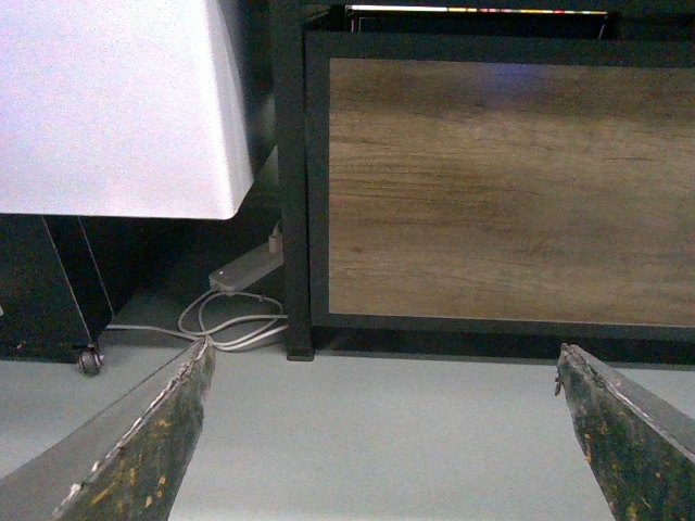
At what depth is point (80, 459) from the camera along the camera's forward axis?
0.207 feet

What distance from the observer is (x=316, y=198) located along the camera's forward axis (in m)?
0.628

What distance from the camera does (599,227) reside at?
0.631m

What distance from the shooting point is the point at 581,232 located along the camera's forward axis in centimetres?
63.8

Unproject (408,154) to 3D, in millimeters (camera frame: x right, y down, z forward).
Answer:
(84, -149, 586)

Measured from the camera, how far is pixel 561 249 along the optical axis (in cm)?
65.4

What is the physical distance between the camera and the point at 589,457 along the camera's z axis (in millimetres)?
88

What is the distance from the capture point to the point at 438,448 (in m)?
0.683

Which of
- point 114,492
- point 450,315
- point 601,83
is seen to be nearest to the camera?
point 114,492

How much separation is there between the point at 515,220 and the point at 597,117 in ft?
0.546

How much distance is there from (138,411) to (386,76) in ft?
1.768

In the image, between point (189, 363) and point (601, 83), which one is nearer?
point (189, 363)

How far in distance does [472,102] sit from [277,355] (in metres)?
0.559

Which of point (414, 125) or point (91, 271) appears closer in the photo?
point (414, 125)

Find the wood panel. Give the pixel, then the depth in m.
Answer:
[500,183], 0.601 m

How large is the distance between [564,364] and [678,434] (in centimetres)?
3.0

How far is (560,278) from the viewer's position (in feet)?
2.237

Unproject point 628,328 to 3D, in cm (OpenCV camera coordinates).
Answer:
(47.6, 10.8, 72.5)
